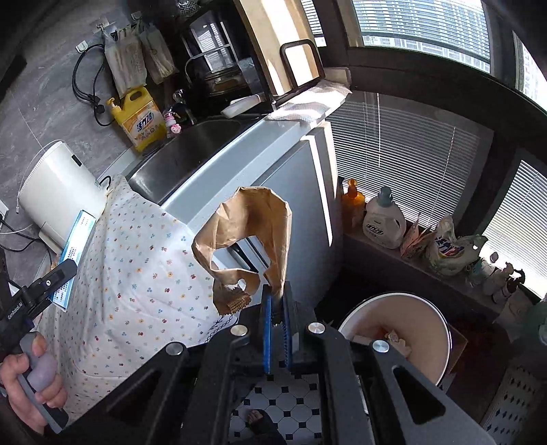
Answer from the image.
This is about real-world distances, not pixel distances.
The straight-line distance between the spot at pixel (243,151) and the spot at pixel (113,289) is 31cm.
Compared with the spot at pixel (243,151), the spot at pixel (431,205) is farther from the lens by 21cm.
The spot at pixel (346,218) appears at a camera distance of 75cm.
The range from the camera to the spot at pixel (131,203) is 36cm.
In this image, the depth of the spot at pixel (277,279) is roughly 11cm.
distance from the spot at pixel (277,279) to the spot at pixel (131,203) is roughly 39cm
